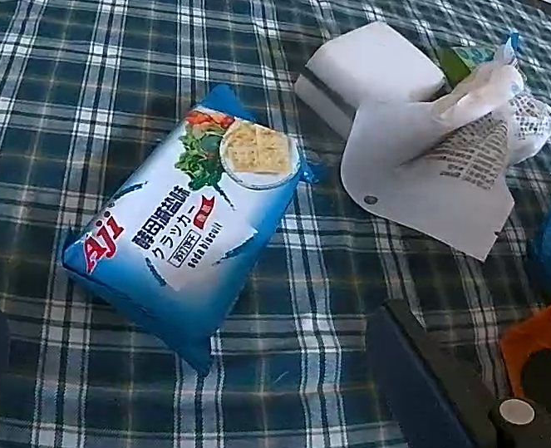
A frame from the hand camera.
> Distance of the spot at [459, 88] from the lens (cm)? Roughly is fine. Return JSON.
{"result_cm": 21}
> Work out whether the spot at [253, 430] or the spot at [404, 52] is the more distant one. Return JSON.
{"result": "spot at [404, 52]"}
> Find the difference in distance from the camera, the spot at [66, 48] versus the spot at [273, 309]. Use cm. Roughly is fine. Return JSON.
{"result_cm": 3}
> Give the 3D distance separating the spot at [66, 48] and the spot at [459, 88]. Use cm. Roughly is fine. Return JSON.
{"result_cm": 17}
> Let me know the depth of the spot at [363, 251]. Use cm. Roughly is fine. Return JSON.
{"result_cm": 19}
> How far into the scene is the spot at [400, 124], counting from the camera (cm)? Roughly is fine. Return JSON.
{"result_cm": 18}
